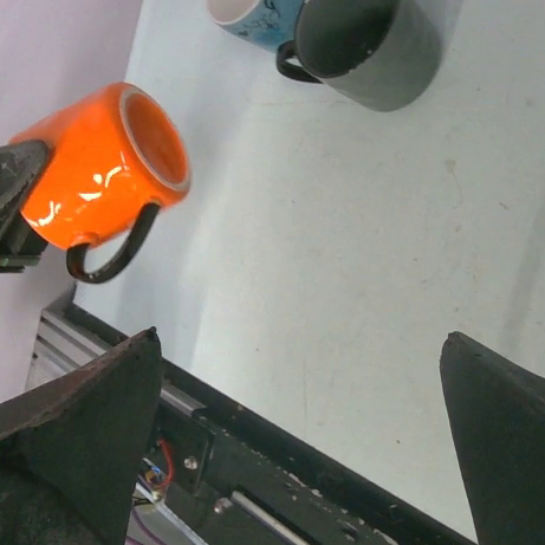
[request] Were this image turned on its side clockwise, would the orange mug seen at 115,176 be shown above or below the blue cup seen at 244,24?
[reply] above
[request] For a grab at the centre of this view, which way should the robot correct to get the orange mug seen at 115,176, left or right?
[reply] left
